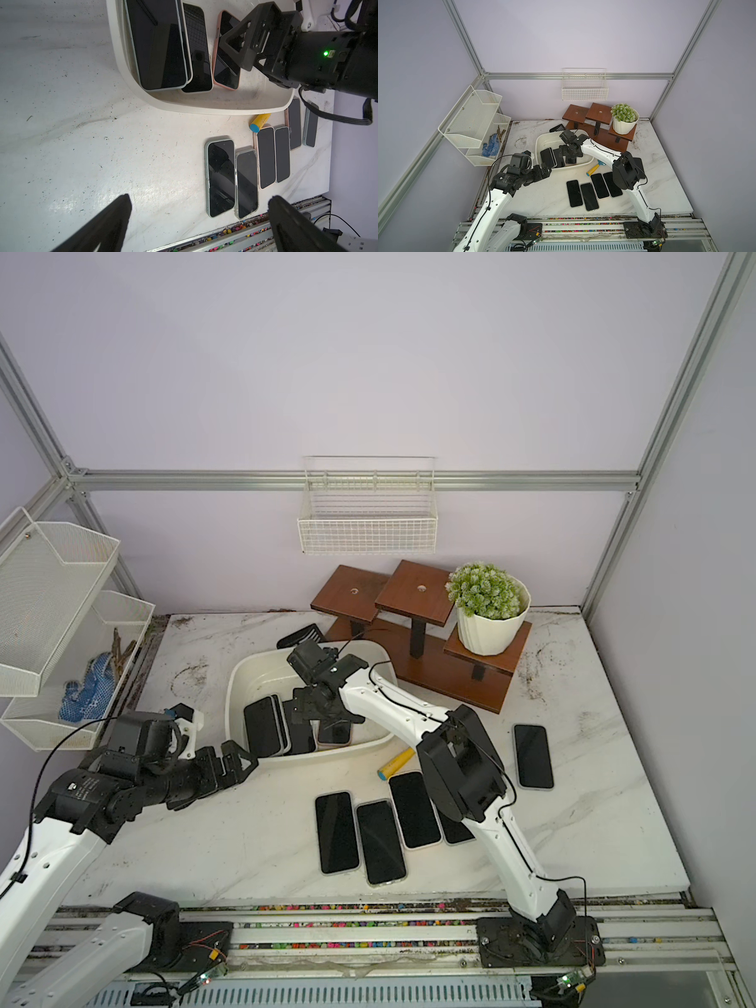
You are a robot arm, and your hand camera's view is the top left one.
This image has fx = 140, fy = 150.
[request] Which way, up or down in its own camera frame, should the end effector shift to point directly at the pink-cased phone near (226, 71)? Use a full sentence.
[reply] To face the pink-cased phone near (226, 71) head-on, the arm should shift in its camera frame up.
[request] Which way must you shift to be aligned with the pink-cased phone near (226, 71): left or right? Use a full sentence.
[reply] Compared with the jaws, the pink-cased phone near (226, 71) is off to the right.
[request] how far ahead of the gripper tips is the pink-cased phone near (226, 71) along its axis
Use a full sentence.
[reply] The gripper's remaining advance to be level with the pink-cased phone near (226, 71) is 26.1 cm.
